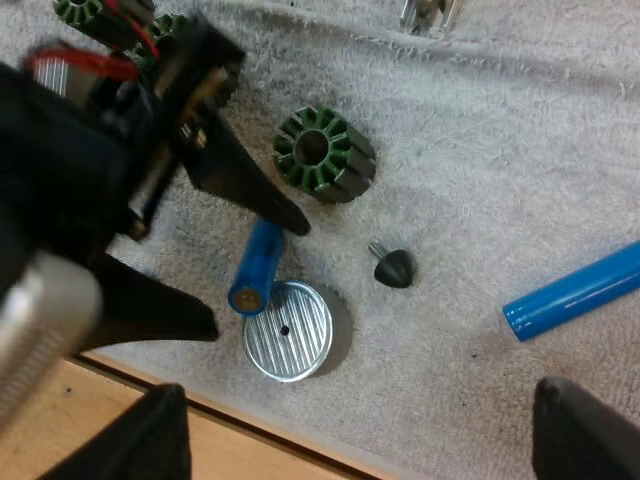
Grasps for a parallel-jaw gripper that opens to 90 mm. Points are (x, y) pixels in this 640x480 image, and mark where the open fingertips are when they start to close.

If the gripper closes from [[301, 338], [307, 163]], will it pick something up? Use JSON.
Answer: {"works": false, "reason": "finger_hits_object"}

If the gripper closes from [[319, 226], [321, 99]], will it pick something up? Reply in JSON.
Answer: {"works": true}

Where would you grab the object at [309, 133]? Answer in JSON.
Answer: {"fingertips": [[299, 215], [367, 108]]}

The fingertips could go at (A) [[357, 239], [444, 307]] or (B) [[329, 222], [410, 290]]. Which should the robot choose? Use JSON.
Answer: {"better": "A", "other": "blocked"}

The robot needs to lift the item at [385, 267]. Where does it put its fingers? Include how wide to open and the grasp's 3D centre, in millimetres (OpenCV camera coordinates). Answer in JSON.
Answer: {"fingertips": [[387, 308], [403, 229]], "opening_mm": 39, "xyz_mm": [33, 10, 295]}

